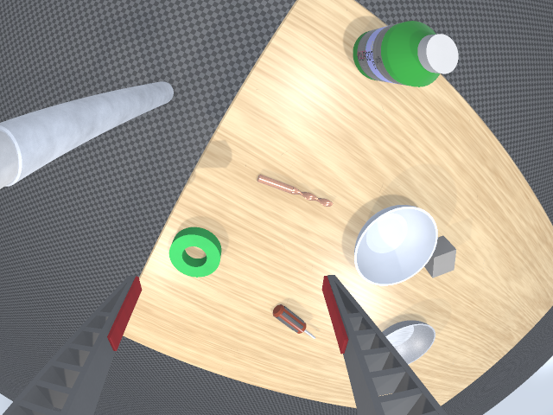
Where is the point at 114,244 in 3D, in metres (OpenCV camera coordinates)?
(-0.791, 0.182, 1.336)

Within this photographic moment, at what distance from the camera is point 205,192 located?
35.3 centimetres

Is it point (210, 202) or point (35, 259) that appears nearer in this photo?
point (210, 202)

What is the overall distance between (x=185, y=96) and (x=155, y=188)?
1.374 feet

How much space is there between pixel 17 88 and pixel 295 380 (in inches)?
61.44

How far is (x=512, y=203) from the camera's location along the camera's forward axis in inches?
15.63

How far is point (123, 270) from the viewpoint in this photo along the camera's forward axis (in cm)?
140.7

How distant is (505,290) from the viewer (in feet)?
1.60

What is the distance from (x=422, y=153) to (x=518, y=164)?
59.53 inches

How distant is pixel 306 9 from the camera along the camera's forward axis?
0.27 meters

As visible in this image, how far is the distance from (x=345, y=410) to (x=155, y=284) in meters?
2.58

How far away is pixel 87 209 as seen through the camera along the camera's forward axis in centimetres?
124.5

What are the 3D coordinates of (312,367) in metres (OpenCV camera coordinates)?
(0.073, 0.303, 0.522)

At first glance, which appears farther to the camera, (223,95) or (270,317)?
(223,95)

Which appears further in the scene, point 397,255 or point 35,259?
point 35,259

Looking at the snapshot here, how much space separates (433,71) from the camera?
0.19m

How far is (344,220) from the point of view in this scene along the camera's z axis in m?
0.38
